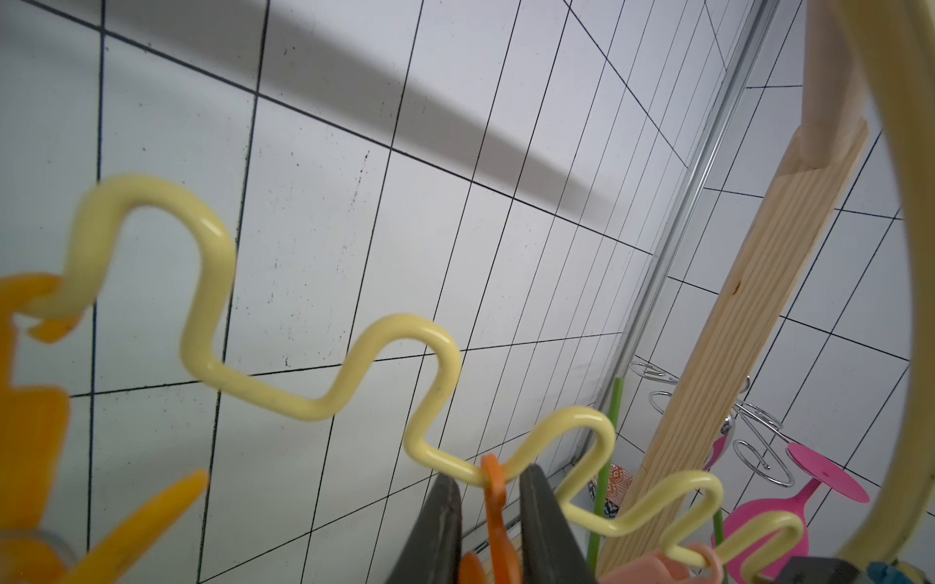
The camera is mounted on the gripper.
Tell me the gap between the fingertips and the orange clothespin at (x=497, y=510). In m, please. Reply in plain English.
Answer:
Estimated at 0.011 m.
